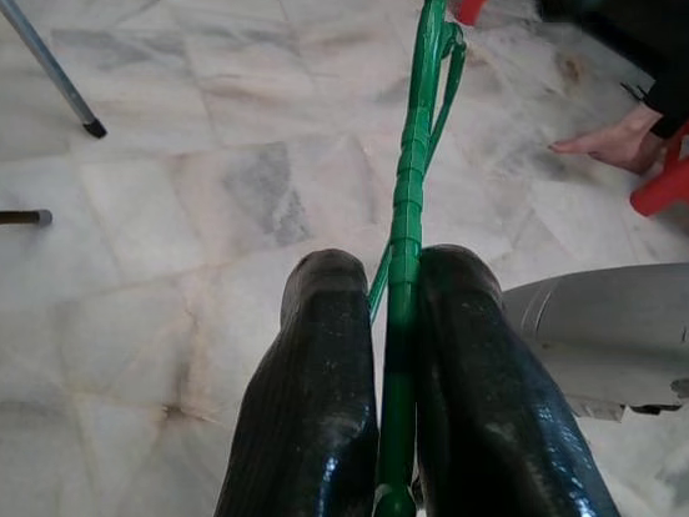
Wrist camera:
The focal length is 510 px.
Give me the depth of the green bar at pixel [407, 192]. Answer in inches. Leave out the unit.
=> 4.0
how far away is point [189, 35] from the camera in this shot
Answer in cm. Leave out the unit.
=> 118.1
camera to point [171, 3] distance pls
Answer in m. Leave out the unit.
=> 1.220
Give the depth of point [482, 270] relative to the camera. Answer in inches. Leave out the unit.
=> 3.2
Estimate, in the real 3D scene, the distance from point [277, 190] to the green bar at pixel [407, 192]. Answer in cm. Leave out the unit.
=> 95.9
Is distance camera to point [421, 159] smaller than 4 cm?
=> Nope
